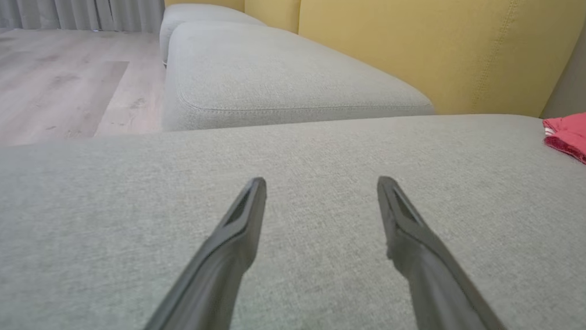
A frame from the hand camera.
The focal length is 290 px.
### distance from pixel [368, 304] to pixel [374, 78]? Give it in millimeters.
~579 mm

### distance from pixel [236, 88] to pixel [129, 90]? Give it in millimeters.
~1208 mm

### distance from pixel [126, 198] to pixel [110, 323]? Give it in millimeters.
~81 mm

### What's the depth of pixel [126, 198] in this frame? Give it in millimeters.
Estimated at 172 mm.

### Is pixel [110, 323] more in the foreground than pixel [230, 230]? (yes/no)
No

### Do you think pixel [374, 78] or pixel [129, 90] is closer to the camera?
It looks like pixel [374, 78] is nearer.

